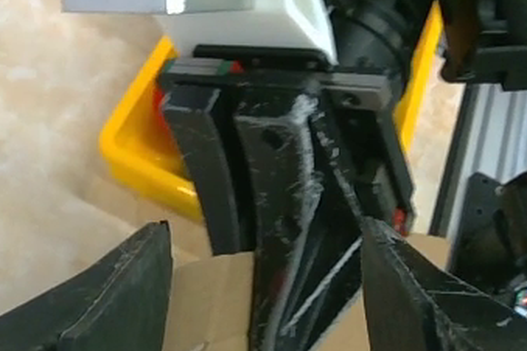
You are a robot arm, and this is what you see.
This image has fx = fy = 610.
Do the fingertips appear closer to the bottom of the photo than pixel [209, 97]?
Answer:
Yes.
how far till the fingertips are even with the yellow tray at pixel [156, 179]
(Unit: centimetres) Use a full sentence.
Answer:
The remaining forward travel before the fingers are even with the yellow tray at pixel [156, 179] is 20.9 centimetres.
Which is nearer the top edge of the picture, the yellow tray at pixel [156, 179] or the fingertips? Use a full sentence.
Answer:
The yellow tray at pixel [156, 179] is closer to the top edge than the fingertips.
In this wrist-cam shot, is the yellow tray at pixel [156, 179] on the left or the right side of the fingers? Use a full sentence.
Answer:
Relative to the end effector, the yellow tray at pixel [156, 179] falls on the left.
